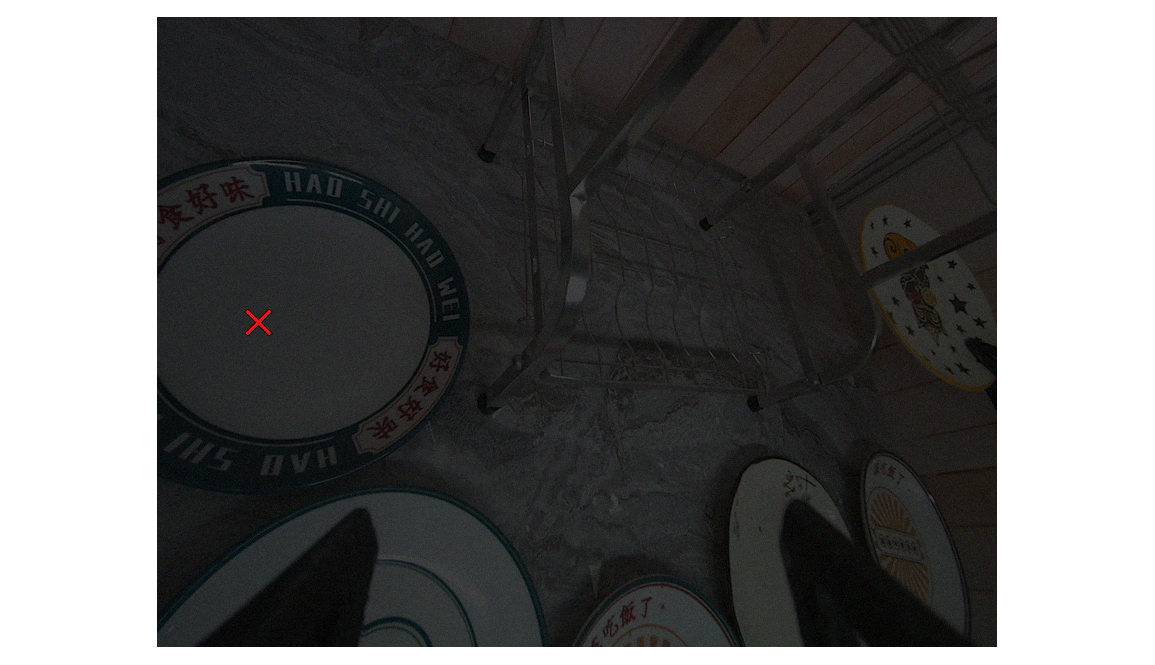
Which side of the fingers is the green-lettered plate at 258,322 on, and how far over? left by 191 millimeters
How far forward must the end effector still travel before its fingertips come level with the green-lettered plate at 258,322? 147 millimeters
